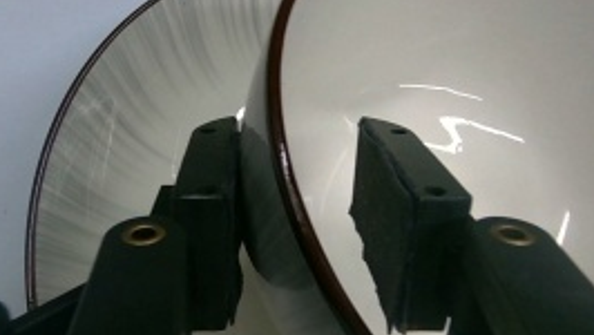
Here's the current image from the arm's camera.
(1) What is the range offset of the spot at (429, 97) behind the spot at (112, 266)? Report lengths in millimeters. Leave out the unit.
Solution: 81
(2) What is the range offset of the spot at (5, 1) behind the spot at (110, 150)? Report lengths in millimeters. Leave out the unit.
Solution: 33
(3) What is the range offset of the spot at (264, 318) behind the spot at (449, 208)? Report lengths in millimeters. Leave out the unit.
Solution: 53
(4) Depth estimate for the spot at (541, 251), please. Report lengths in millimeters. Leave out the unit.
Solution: 64
